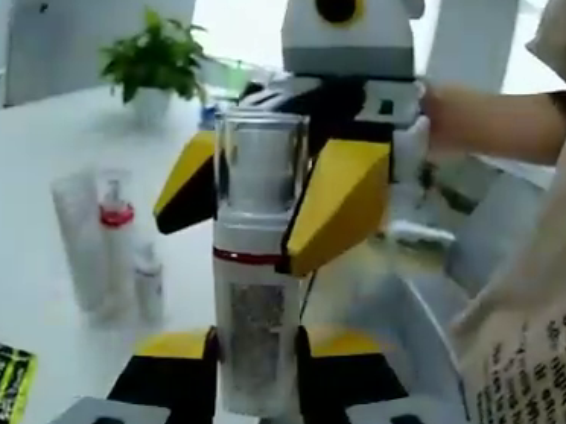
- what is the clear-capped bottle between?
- it's between the yellow and black gripper jaws.
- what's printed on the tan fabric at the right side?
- dark lettering
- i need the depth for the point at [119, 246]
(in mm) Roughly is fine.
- about 303 millimeters
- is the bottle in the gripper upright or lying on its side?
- it's upright.
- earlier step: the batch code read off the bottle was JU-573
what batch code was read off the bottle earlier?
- the batch code was JU-573.
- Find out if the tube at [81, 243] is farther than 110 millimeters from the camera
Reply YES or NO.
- YES
